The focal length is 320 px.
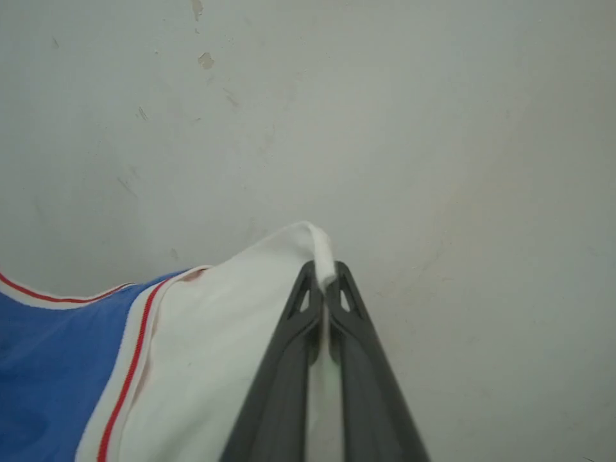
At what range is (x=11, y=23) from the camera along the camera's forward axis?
36.8cm

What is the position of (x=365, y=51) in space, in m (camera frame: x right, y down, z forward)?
(0.062, -0.196, 0.339)

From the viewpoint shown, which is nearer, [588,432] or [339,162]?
[339,162]

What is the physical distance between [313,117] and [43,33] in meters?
0.332

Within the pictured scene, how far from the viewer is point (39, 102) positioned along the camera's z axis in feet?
1.266

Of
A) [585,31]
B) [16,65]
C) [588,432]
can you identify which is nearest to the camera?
[585,31]

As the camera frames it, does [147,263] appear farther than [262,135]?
Yes

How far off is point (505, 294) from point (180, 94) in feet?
1.521

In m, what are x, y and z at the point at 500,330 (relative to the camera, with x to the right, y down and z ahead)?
(0.251, 0.131, 0.399)

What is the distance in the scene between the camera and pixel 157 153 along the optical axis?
1.274 ft

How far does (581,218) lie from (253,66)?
16.61 inches

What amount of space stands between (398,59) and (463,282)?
27.4cm

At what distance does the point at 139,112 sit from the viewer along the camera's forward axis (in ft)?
1.246

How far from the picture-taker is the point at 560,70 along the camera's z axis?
32.0 cm

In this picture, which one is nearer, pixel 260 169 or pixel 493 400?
pixel 260 169

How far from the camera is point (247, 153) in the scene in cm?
38.1

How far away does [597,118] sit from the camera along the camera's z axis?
325mm

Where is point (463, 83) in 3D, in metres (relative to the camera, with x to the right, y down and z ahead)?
(0.170, -0.162, 0.335)

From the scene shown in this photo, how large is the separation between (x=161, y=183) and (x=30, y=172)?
0.602 ft

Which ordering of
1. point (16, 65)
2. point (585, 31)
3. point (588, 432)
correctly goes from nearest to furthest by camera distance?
point (585, 31)
point (16, 65)
point (588, 432)

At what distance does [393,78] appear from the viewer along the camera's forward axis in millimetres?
342

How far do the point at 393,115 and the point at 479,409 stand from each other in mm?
432

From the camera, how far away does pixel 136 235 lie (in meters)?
0.429
